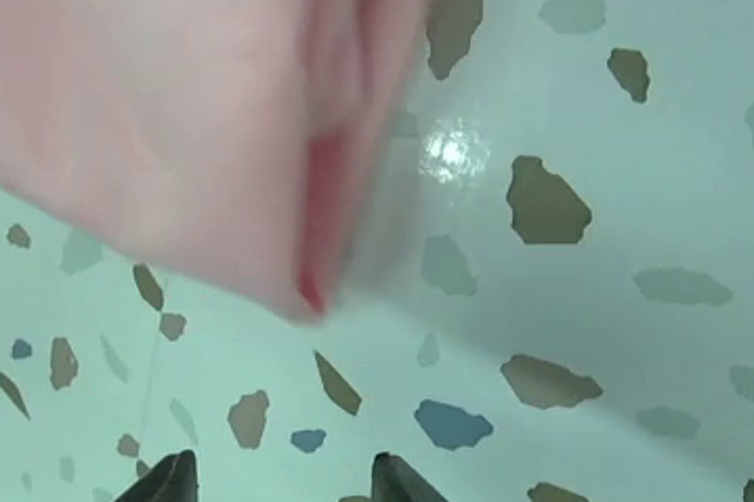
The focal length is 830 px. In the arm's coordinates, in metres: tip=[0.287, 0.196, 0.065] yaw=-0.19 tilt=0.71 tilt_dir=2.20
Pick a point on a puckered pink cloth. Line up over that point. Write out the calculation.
Puckered pink cloth: pixel (158, 45)
Where the gripper would land: (413, 367)
Offset right in the picture ~ -0.043 m
Offset up in the picture ~ 0.070 m
Picture right, in the arm's axes = (cos(yaw), sin(yaw)) = (cos(-0.19), sin(-0.19)) = (0.982, -0.189)
Picture up, in the arm's axes = (-sin(yaw), cos(yaw)) = (0.189, 0.982)
Move = offset right * picture right + offset up * picture up = -0.043 * (0.982, -0.189) + 0.070 * (0.189, 0.982) = (-0.029, 0.077) m
New position = tip + move = (0.287, 0.196) + (-0.029, 0.077) = (0.258, 0.273) m
Distance to move = sqrt((-0.029)**2 + 0.077**2) = 0.082 m
Lined up before moving (within 0.02 m)? 0.082 >= 0.02, so no
